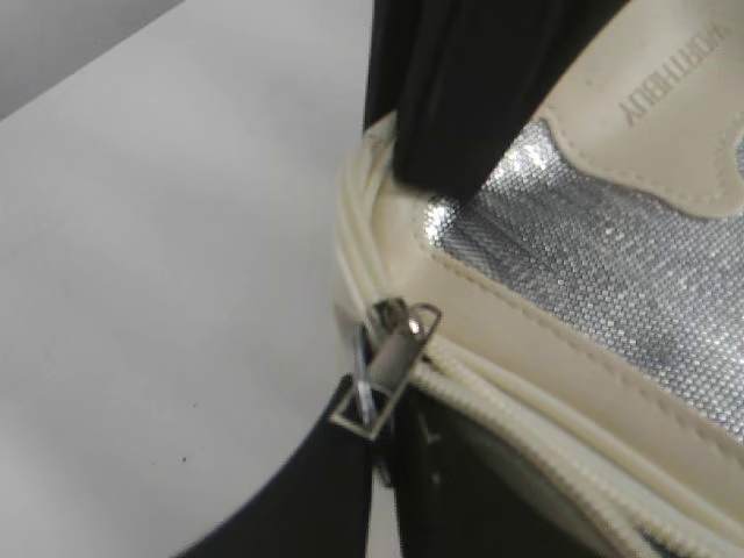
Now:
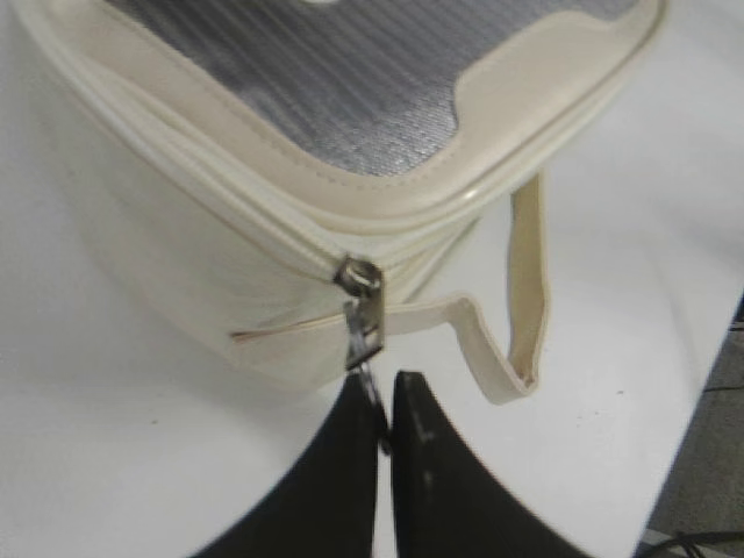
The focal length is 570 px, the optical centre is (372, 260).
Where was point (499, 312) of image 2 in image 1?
out of view
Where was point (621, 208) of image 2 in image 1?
out of view
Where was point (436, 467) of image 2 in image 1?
on the gripper
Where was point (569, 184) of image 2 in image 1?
out of view
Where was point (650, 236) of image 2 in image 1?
out of view
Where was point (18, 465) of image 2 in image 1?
out of view
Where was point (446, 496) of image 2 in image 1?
on the gripper
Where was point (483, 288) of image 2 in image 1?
out of view
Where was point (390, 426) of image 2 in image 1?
on the gripper
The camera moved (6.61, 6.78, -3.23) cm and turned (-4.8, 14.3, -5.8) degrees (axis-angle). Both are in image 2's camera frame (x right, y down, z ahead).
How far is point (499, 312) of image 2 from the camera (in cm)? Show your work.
Match in image 1: out of view, so can't triangulate
Depth ≈ 28.5 cm
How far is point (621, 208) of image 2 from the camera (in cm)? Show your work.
Match in image 1: out of view, so can't triangulate
Depth ≈ 33.4 cm
